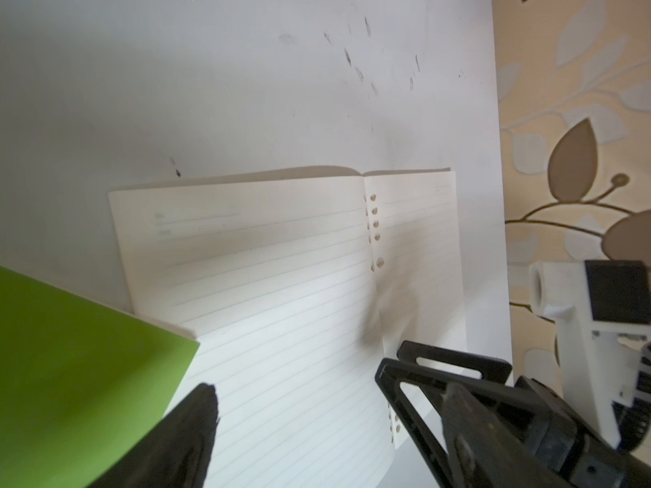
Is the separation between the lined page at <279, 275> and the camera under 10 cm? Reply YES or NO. NO
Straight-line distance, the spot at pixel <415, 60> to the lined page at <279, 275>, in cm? 22.3 cm
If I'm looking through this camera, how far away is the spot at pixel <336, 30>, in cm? 18.2 cm
